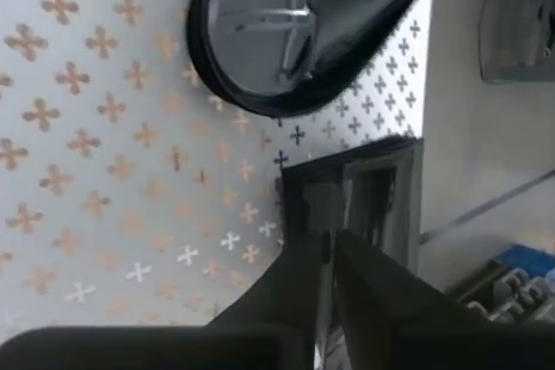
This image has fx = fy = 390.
Side offset from my fingertips to the glossy black teardrop mini plate at column 285, row 34? Answer in a sentence.
To be in line with the glossy black teardrop mini plate at column 285, row 34, the fingertips should slide 13 millimeters to the left.
Along the direction of approach, how far does the glossy black teardrop mini plate at column 285, row 34 lie ahead of the tips? Answer in a sentence.
Along the tool axis, the glossy black teardrop mini plate at column 285, row 34 sits beyond the tool tip by 22 millimeters.
For the gripper to line up with the glossy black teardrop mini plate at column 285, row 34, what vertical move in the gripper's frame is needed? Answer in a sentence.
Aligning the fingers with the glossy black teardrop mini plate at column 285, row 34, as seen in the wrist camera, takes a vertical move of 56 millimeters up.
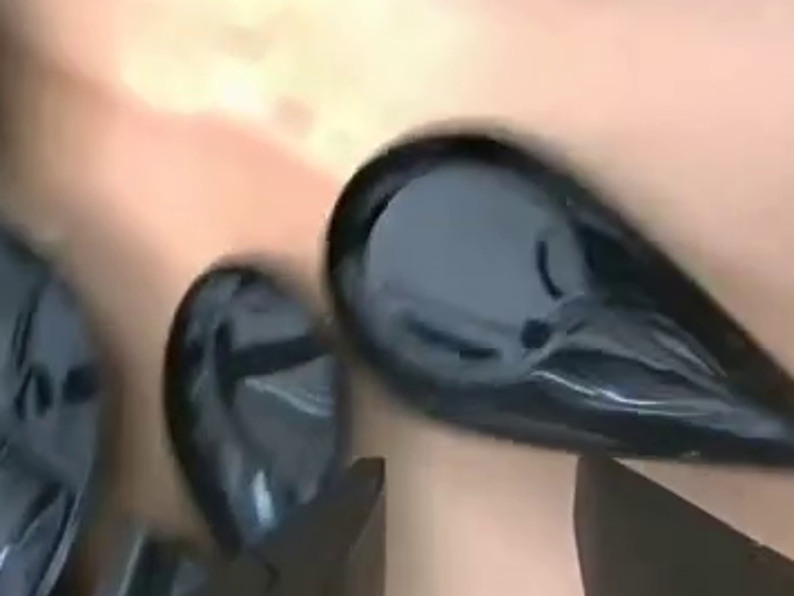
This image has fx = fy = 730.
Side offset from my fingertips to the teardrop-shaped dish at column 569, row 322? Answer in a sentence.
To be in line with the teardrop-shaped dish at column 569, row 322, the fingertips should slide 14 millimeters to the right.
Along the direction of approach, how far does the teardrop-shaped dish at column 569, row 322 lie ahead of the tips? Answer in a sentence.
Along the tool axis, the teardrop-shaped dish at column 569, row 322 sits beyond the tool tip by 16 millimeters.
For the gripper to line up with the teardrop-shaped dish at column 569, row 322, what vertical move in the gripper's frame is needed? Answer in a sentence.
Aligning the fingers with the teardrop-shaped dish at column 569, row 322, as seen in the wrist camera, takes a vertical move of 21 millimeters up.
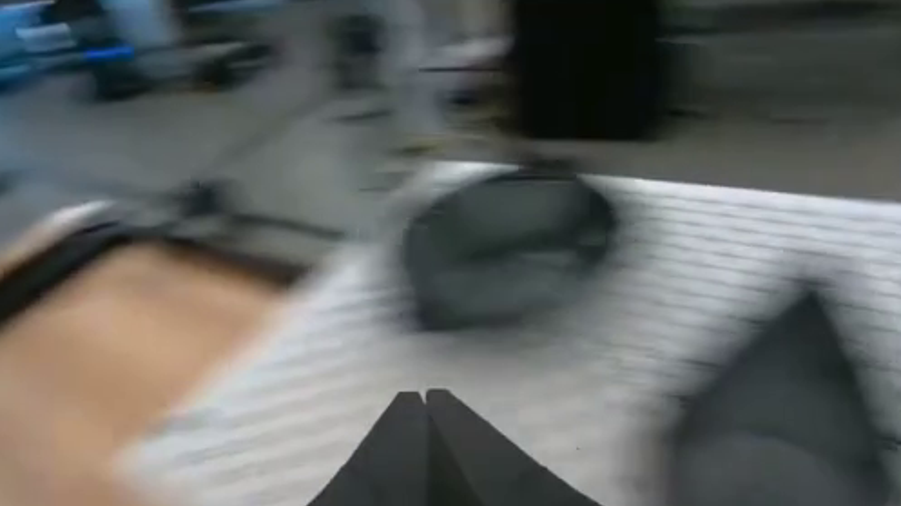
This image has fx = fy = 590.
Side offset from my fingertips to the rounded plate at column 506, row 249? Answer in a sentence.
To be in line with the rounded plate, the fingertips should slide 37 millimeters to the right.
Along the direction of approach, how far does the rounded plate lie ahead of the tips? Answer in a sentence.
Along the tool axis, the rounded plate sits beyond the tool tip by 106 millimeters.
For the gripper to line up with the rounded plate, what vertical move in the gripper's frame is needed? Answer in a sentence.
Aligning the fingers with the rounded plate, as seen in the wrist camera, takes a vertical move of 5 millimeters up.
